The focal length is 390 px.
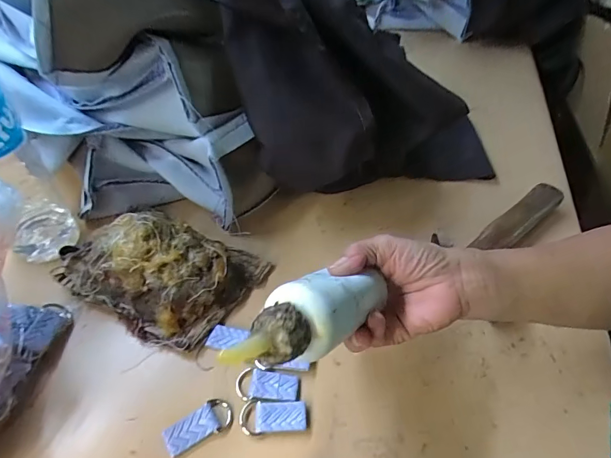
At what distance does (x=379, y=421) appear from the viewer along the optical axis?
11.78 inches

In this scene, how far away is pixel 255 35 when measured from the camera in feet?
1.101

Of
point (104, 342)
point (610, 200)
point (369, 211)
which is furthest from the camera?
point (610, 200)

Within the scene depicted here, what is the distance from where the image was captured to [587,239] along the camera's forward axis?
31.0 cm

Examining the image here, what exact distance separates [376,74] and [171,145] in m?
0.220

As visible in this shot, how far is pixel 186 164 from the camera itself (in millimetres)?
384

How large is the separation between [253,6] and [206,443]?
0.339m

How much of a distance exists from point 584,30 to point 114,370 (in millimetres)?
917

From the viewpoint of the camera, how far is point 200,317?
34.5cm

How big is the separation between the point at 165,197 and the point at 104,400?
0.212 meters

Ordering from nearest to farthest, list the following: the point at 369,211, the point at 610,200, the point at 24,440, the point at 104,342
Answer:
the point at 24,440, the point at 104,342, the point at 369,211, the point at 610,200

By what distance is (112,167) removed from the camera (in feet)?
1.279

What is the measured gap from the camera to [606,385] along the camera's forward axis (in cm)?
31.9

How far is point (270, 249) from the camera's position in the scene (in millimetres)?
406

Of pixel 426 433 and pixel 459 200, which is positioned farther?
pixel 459 200

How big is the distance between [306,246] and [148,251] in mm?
161

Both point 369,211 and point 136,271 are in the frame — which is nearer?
point 136,271

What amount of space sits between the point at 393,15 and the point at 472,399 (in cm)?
74.4

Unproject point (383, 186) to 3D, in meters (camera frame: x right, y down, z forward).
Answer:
(0.095, -0.052, 0.478)

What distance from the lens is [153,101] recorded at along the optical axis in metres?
0.346

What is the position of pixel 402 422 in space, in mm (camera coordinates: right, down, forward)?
(75, 148, 299)

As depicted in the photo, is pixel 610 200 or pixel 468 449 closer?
pixel 468 449

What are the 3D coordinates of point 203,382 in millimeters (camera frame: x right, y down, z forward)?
(-82, 123, 312)
